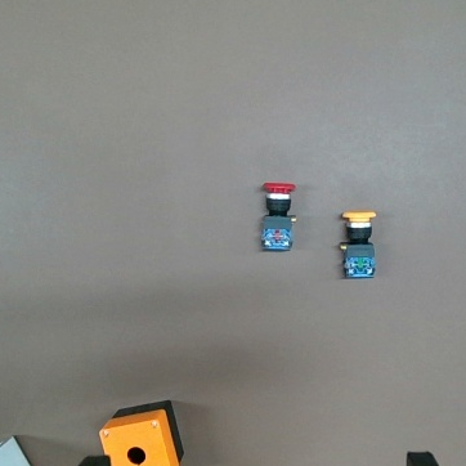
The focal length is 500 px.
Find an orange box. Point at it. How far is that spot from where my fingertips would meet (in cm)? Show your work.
Where the fingertips would meet: pixel (259, 462), depth ≈ 16.4 cm
Orange box: pixel (139, 439), depth ≈ 57.9 cm
Forward = object depth - fingertip depth = 57.9 - 16.4 = 41.5 cm
Right of the fingertips ≈ -16.8 cm
Down from the fingertips ≈ 12.5 cm
Distance = sqrt(forward^2 + right^2 + down^2) = sqrt(41.5^2 + (-16.8)^2 + 12.5^2) = 46.5 cm
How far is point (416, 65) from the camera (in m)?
0.574
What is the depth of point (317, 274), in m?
0.611
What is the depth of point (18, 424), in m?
0.640
